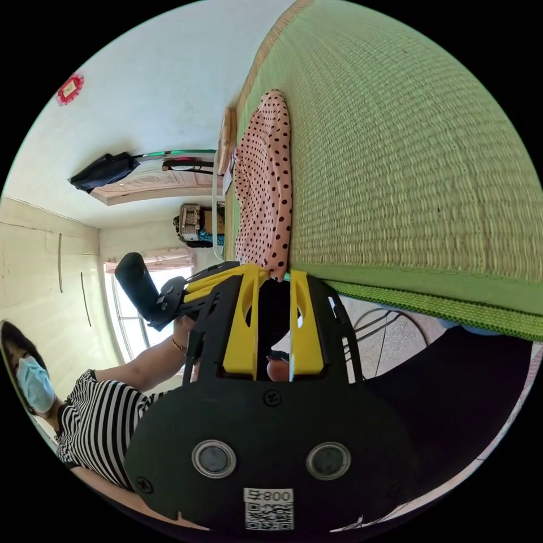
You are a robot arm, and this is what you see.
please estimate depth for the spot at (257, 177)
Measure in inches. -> 12.9in
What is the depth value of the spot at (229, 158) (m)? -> 0.785m
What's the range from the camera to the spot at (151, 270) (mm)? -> 2496mm
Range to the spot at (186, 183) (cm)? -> 167.3cm
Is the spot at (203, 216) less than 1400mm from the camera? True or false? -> False
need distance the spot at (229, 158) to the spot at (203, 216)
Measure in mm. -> 1747mm
